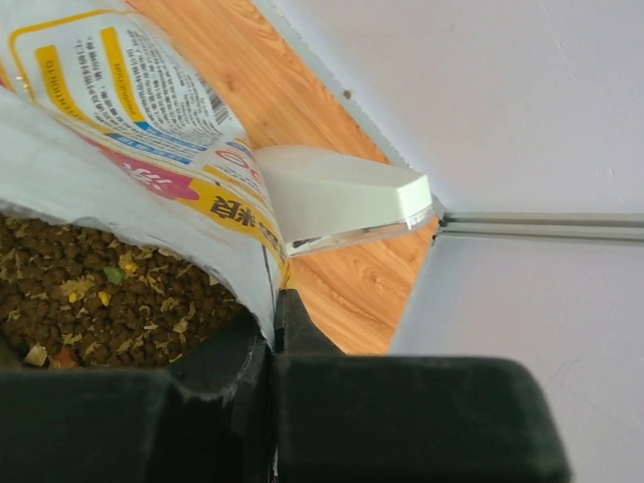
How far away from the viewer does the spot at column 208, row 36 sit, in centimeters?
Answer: 41.5
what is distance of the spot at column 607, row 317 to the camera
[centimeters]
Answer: 53.7
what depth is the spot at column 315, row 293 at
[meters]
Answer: 0.531
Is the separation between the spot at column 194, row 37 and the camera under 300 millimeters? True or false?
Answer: false
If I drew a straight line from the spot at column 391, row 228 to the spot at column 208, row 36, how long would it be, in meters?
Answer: 0.264
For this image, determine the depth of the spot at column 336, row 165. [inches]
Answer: 14.6
